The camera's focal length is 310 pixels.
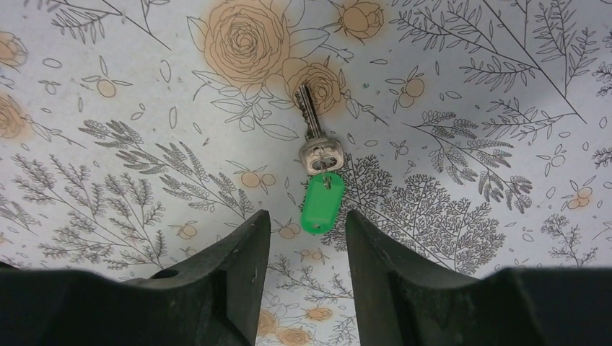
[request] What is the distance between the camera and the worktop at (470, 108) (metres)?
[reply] approximately 0.17 m
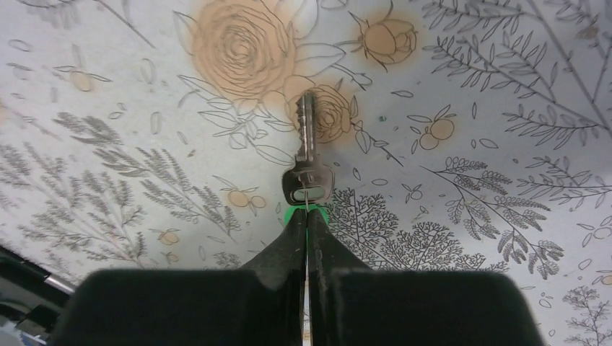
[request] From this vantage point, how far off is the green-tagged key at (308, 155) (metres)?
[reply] approximately 0.14 m
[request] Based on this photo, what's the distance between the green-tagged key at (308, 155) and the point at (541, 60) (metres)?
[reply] approximately 0.10 m
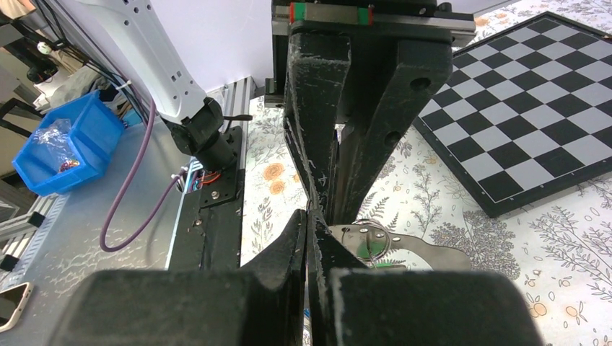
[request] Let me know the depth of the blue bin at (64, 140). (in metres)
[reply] approximately 0.71 m
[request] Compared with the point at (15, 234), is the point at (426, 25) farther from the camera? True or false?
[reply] false
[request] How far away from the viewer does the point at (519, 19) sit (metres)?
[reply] approximately 0.59 m
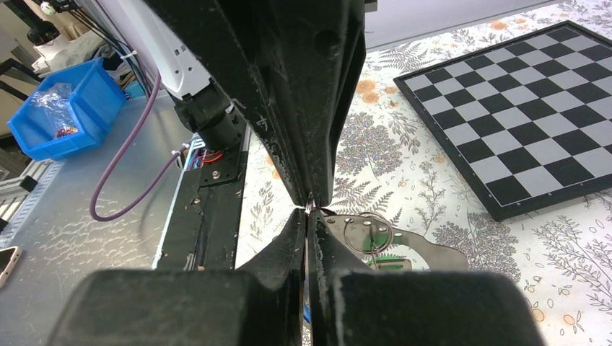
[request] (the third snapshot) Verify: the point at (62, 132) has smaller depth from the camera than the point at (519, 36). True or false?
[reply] false
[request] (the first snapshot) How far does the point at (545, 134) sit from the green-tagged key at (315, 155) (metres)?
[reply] approximately 0.13 m
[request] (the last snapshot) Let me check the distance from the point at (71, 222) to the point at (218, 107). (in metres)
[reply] approximately 0.36 m
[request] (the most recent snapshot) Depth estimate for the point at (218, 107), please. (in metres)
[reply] approximately 0.49 m
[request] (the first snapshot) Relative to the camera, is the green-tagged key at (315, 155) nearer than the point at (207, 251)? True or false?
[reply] false
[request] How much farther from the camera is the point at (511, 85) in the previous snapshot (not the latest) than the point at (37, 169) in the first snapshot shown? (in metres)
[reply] 0.28 m
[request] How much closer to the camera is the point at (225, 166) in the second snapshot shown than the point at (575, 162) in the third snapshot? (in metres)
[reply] 0.20 m
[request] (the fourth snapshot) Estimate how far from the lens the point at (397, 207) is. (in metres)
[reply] approximately 0.41 m
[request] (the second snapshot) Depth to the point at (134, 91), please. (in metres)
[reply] approximately 0.14 m
